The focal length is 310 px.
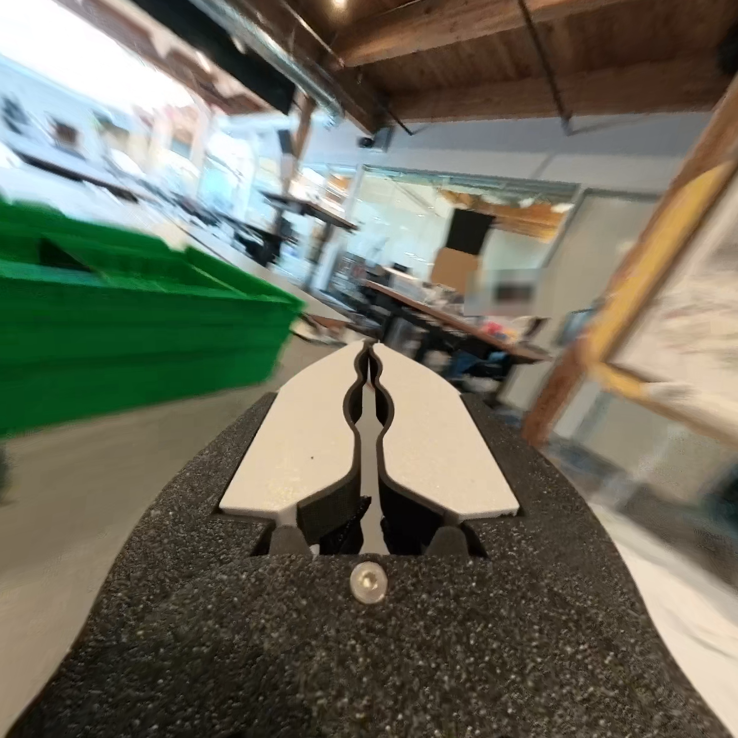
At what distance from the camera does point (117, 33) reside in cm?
433.8

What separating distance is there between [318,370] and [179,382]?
0.214 metres

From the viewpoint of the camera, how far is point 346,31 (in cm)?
388.2

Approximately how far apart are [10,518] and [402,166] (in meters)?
5.842

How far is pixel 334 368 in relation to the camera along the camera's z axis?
4.20 inches

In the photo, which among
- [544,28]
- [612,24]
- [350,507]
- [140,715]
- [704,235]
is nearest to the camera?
[140,715]

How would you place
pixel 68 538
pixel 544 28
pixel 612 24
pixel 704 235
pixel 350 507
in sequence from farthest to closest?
pixel 544 28, pixel 612 24, pixel 704 235, pixel 68 538, pixel 350 507

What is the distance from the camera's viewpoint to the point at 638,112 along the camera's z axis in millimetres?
2923

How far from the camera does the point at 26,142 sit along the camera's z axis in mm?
2546

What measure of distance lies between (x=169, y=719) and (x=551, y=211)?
4.710 metres

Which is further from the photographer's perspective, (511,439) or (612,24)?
(612,24)

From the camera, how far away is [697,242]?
0.279 m

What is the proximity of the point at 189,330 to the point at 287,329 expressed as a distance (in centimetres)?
10.3

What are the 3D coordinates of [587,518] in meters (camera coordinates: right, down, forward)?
(0.043, 0.030, 0.061)

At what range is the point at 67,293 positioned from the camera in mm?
163

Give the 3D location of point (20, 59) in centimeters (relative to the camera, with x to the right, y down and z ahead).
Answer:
(-451.2, -400.9, 400.5)

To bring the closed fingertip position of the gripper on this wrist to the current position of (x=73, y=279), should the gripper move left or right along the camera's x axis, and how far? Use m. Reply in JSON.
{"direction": "left", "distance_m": 0.157}

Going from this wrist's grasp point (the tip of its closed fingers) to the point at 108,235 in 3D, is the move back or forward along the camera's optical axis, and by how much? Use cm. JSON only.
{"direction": "forward", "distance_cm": 19.3}

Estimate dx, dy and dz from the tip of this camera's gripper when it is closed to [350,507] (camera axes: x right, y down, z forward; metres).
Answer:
(-0.005, 0.043, -0.069)

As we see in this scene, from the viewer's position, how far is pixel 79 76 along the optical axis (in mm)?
4370

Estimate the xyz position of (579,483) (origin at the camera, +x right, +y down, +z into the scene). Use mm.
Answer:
(1611, 875, 2371)

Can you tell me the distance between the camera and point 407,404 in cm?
9.1

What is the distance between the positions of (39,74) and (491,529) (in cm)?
720.8

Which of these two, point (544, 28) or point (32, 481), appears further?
point (544, 28)

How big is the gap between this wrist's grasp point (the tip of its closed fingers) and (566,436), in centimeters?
381.3

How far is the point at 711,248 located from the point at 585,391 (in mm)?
3459

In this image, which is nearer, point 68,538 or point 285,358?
point 68,538
